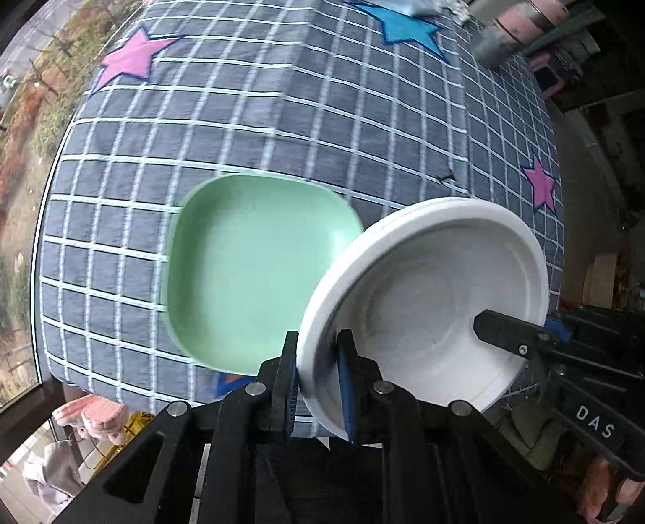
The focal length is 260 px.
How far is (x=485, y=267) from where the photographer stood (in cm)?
13.0

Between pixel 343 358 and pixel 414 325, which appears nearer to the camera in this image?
pixel 343 358

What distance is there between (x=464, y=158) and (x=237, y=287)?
1.052 ft

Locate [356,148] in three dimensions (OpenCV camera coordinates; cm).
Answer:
(3.8, -12.7, 26.8)

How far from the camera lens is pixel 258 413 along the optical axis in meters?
0.070

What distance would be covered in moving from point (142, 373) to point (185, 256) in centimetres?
14.9

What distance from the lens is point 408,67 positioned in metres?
0.281

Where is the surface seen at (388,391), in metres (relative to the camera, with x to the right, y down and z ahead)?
(0.023, 0.044, 0.079)

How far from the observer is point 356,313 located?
0.144 metres

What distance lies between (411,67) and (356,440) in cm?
42.0

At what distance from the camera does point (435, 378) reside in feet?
0.502

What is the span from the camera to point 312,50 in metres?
0.259

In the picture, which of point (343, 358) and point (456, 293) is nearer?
point (343, 358)

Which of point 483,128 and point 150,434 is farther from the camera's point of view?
point 483,128

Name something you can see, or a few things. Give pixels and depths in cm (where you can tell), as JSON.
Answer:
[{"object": "checked tablecloth", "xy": [281, 113], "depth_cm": 25.5}, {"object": "square green plate", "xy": [252, 269], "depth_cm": 23.6}, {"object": "grey metal cup", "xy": [496, 46]}, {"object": "round white bowl", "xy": [429, 303], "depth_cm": 15.2}]

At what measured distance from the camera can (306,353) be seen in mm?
102

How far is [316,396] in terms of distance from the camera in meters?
0.107

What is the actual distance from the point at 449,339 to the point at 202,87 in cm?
36.0
